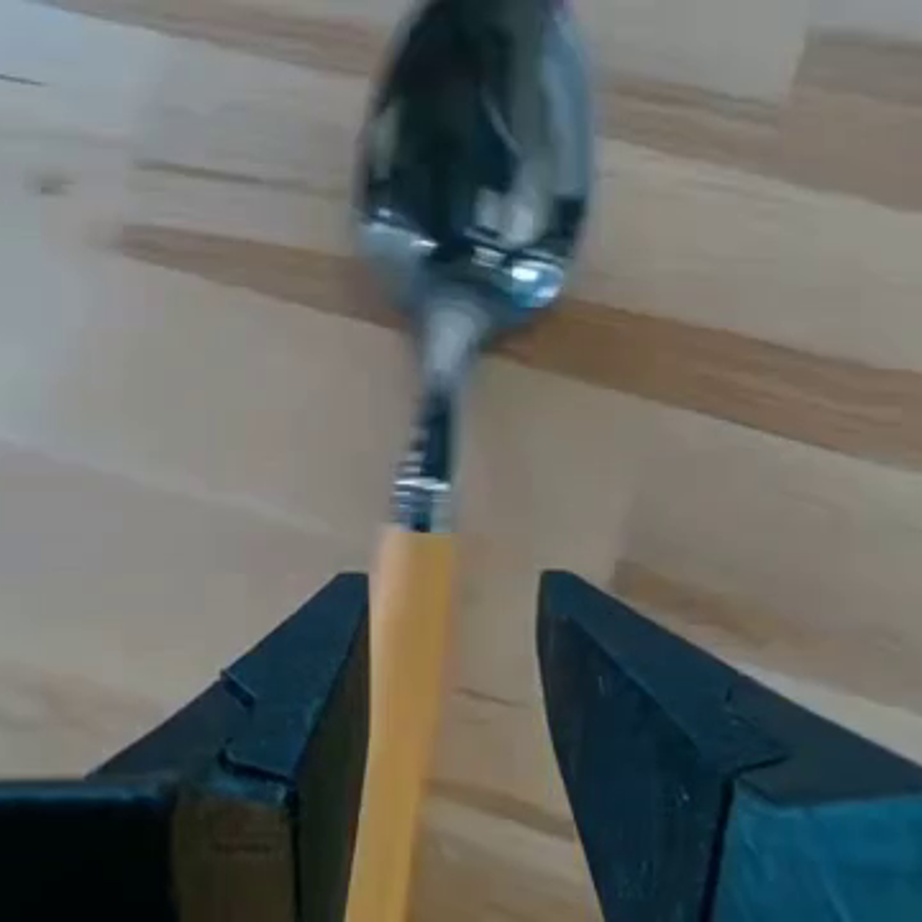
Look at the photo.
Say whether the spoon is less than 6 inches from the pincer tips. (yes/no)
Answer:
yes
